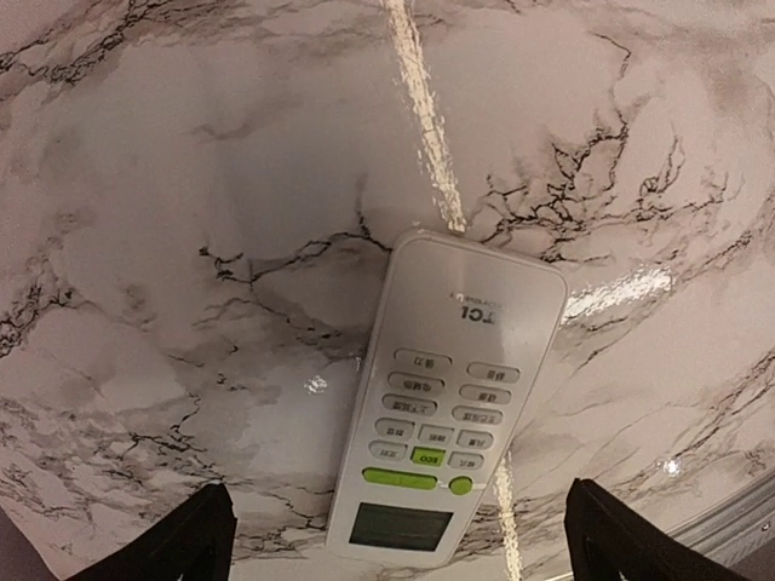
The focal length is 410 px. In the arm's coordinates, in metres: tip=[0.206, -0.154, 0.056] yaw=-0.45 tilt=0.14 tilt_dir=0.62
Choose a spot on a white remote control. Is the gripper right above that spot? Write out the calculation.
White remote control: pixel (469, 314)
Spot straight below the gripper: (391, 429)
Offset right in the picture ≈ 0.023 m
Offset up in the picture ≈ 0.039 m
Picture right, in the arm's axes = (cos(yaw), sin(yaw)) = (cos(-0.45), sin(-0.45)) = (0.900, -0.435)
Picture up, in the arm's axes = (-sin(yaw), cos(yaw)) = (0.435, 0.900)
Move = offset right × picture right + offset up × picture up = 0.023 × (0.900, -0.435) + 0.039 × (0.435, 0.900) = (0.038, 0.025) m
Target = tip + move = (0.206, -0.154) + (0.038, 0.025) = (0.244, -0.129) m
Length of the move = √(0.038² + 0.025²) = 0.045 m
Lined up (within 0.02 m)? 0.045 ≥ 0.02, so no
